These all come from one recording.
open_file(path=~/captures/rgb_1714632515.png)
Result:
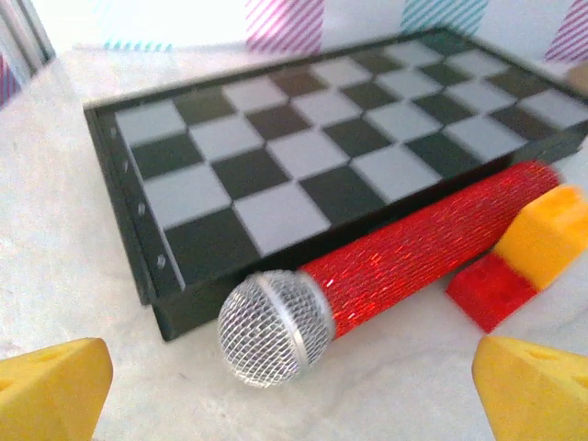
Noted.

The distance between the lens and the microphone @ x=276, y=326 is 146 mm.
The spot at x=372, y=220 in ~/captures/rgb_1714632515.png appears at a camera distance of 201 mm.
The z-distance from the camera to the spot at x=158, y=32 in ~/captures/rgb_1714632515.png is 417 mm.
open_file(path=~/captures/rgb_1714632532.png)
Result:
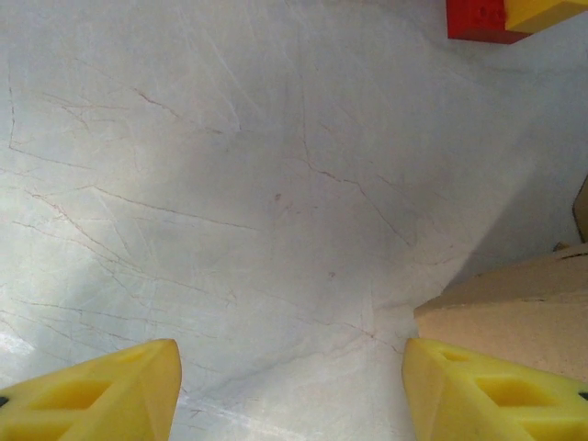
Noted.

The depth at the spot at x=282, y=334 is 219 mm.
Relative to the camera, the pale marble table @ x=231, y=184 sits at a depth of 204 mm.
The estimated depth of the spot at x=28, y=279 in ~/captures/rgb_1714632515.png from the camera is 212 mm.
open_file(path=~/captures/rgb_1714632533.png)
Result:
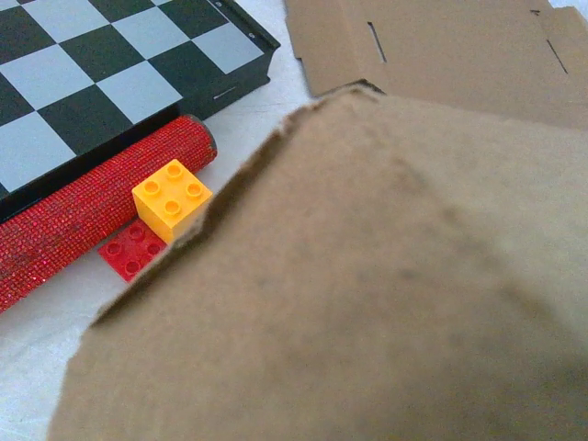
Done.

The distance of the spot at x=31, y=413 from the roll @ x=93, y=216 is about 111 mm.
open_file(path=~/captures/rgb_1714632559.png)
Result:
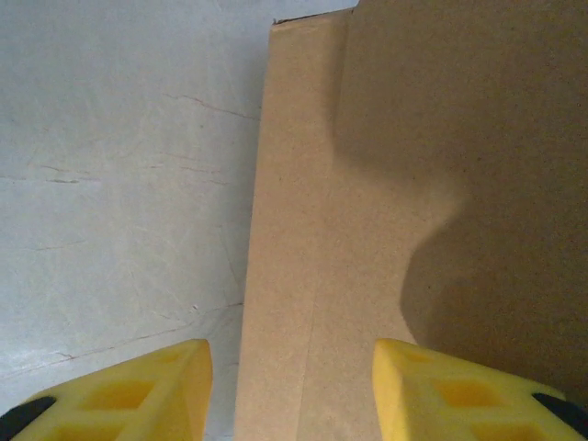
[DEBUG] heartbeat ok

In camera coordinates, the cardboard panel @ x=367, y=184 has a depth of 99 mm.
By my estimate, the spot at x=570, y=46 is 63 mm from the camera.
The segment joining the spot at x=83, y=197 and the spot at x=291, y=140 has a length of 88 mm.
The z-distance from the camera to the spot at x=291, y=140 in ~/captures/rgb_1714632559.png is 123 mm.
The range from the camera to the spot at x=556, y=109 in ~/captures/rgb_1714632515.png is 272 mm.
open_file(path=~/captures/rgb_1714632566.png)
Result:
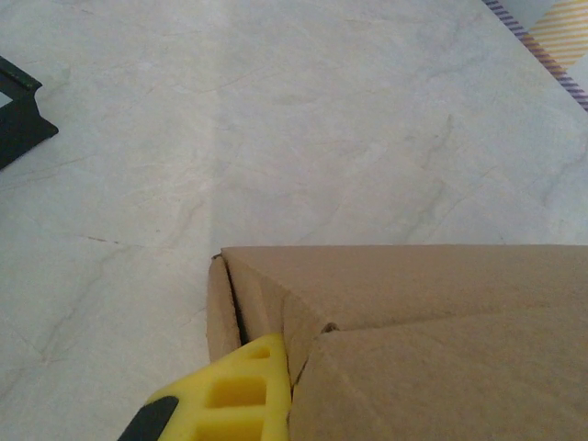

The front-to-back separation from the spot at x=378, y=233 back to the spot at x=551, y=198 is 86 mm.
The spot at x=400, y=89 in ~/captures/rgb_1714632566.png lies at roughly 370 mm from the camera.
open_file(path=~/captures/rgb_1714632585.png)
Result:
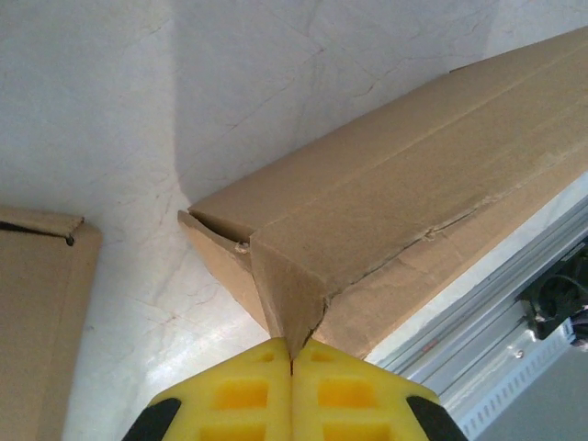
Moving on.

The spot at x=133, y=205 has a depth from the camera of 245 mm.
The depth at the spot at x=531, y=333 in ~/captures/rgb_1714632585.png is 435 mm.
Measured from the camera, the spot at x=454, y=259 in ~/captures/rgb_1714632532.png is 266 mm away.
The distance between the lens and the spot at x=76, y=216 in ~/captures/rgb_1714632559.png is 145 mm.
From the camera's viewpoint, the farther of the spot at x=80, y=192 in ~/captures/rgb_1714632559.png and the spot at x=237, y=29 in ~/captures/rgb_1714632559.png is the spot at x=237, y=29 in ~/captures/rgb_1714632559.png.
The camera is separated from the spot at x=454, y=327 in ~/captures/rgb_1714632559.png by 83 mm.
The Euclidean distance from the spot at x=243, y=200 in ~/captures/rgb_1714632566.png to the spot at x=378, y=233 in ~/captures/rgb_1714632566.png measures 107 mm.
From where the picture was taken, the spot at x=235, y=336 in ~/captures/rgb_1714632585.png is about 284 mm away.
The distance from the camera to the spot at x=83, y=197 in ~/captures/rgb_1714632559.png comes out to 144 mm.
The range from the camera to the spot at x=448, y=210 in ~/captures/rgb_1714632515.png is 201 mm.
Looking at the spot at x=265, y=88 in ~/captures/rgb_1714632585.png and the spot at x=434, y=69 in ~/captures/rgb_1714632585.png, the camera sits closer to the spot at x=265, y=88 in ~/captures/rgb_1714632585.png.
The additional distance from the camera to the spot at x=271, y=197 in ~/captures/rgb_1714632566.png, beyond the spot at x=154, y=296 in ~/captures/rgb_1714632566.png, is 55 mm.
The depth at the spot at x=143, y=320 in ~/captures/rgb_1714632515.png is 197 mm.
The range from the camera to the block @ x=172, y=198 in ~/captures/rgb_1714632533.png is 198 mm.
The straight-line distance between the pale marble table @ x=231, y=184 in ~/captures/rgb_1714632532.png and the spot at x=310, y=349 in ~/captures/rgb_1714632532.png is 114 mm.
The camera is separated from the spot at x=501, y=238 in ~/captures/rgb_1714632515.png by 201 mm.
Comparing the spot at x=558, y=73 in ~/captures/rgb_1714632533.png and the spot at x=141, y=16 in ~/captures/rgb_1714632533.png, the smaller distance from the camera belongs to the spot at x=141, y=16 in ~/captures/rgb_1714632533.png.
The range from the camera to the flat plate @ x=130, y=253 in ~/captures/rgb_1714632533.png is 218 mm.
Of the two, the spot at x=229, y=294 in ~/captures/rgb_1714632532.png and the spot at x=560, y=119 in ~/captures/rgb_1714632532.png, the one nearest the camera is the spot at x=229, y=294 in ~/captures/rgb_1714632532.png.
